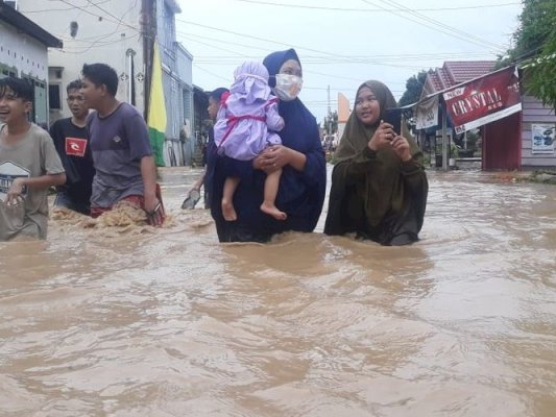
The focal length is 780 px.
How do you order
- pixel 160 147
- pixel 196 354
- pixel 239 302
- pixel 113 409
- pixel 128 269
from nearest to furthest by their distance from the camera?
pixel 113 409 < pixel 196 354 < pixel 239 302 < pixel 128 269 < pixel 160 147

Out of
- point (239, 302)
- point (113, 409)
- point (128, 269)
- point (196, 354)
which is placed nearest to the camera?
point (113, 409)

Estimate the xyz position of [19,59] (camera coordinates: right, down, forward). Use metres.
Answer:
(-6.54, -3.76, 19.65)

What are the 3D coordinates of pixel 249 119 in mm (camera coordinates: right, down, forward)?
(-174, -551, 4801)

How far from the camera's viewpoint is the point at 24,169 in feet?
16.6

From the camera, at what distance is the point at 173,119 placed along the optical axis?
36229mm

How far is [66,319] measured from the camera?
3.23m

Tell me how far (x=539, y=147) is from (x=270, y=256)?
19846 mm

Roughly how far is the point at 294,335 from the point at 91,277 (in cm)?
166

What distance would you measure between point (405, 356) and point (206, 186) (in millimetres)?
3552

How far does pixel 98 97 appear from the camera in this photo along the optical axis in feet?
18.1

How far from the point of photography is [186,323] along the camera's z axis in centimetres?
310

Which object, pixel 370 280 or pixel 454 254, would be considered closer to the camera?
pixel 370 280

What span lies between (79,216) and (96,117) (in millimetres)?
1056

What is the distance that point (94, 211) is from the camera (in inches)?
228

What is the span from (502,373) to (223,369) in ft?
2.93

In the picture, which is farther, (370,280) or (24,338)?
(370,280)

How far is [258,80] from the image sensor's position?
4821mm

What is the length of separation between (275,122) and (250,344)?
7.48 feet

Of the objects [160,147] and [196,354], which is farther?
[160,147]

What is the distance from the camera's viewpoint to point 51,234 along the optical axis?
619 centimetres

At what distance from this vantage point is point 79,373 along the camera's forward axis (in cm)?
250

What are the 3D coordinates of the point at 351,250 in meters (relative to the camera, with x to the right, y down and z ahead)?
(0.46, 0.27, 4.92)
